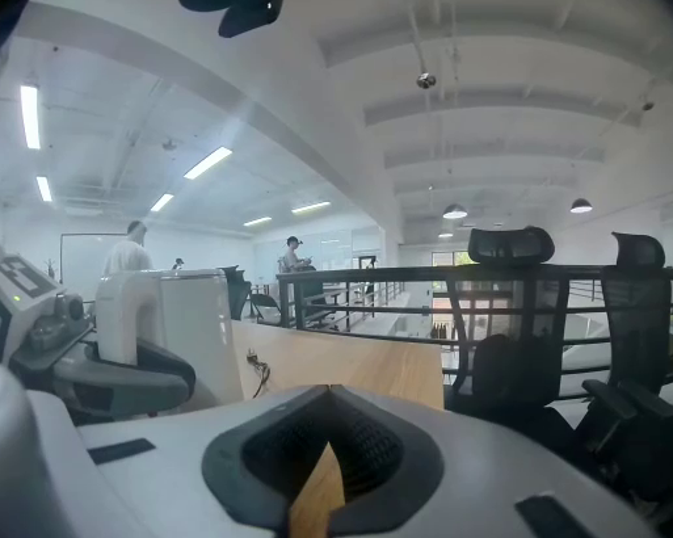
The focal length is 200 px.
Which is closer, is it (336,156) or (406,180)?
(336,156)

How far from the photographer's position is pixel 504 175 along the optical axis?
3875 millimetres

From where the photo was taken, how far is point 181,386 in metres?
0.103

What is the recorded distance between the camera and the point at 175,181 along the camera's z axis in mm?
3744

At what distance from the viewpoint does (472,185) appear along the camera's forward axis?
4451 mm

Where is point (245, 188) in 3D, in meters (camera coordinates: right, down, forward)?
(-2.330, -2.130, 4.762)

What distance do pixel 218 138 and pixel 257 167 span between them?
1141mm

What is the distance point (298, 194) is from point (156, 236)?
4.165m

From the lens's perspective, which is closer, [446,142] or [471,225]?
[446,142]

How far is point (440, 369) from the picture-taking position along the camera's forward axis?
433mm

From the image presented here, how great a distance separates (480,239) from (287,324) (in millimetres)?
1328

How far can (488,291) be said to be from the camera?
0.690 m

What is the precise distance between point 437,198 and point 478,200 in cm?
124.8

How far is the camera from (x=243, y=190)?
190.81 inches

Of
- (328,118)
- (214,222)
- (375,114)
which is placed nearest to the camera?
(328,118)

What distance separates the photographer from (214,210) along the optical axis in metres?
5.417

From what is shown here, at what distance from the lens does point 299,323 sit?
137.2 centimetres

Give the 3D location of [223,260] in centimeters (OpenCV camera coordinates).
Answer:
(-364.9, -32.4, 593.3)

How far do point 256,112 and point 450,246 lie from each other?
5937 millimetres

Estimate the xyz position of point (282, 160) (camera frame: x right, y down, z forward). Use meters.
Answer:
(-1.116, -2.296, 3.882)

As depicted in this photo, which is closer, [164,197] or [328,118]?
[328,118]

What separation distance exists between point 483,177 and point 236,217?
7106 millimetres

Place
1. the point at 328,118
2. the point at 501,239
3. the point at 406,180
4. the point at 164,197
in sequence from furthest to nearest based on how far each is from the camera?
the point at 406,180
the point at 164,197
the point at 328,118
the point at 501,239
